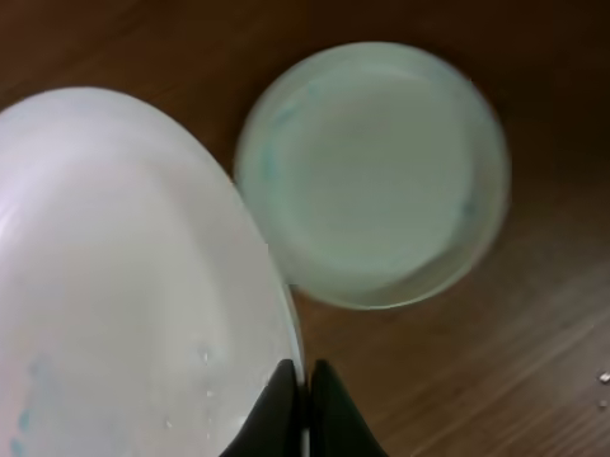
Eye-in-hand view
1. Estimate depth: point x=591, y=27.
Around 0.310 m.
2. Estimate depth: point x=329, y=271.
Around 0.308 m.
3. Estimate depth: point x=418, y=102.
Around 0.307 m.
